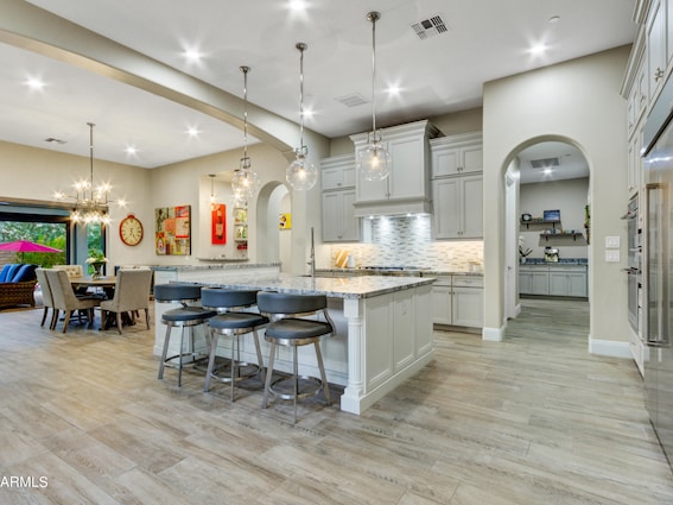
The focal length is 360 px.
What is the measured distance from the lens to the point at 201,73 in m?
4.55

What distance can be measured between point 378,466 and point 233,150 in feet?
24.6

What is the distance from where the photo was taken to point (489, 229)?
4.78 metres

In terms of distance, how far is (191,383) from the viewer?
3393 millimetres

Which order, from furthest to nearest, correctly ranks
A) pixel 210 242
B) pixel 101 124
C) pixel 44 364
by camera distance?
pixel 210 242 → pixel 101 124 → pixel 44 364

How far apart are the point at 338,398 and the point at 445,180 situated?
3.79 meters

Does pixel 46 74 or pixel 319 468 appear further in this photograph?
pixel 46 74

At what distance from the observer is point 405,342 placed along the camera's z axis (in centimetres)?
337

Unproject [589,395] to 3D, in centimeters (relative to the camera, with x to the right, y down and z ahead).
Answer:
(209, 118, 297)

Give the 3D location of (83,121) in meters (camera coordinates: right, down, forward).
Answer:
(-4.29, -2.22, 6.26)

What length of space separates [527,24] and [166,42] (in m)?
3.69

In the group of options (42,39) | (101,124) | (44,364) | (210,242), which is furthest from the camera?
(210,242)

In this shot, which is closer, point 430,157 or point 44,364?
point 44,364

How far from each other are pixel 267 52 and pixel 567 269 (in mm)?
8318

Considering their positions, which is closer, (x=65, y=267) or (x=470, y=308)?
(x=470, y=308)

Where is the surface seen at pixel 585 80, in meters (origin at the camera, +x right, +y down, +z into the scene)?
(2.87, -1.98, 4.13)

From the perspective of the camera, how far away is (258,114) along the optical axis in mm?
5618

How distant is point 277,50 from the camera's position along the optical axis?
4.06 meters

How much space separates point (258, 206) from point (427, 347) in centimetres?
530

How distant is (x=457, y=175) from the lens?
5404mm

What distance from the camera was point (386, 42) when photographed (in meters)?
3.89

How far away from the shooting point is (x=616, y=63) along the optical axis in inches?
156

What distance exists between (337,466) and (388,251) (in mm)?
4678
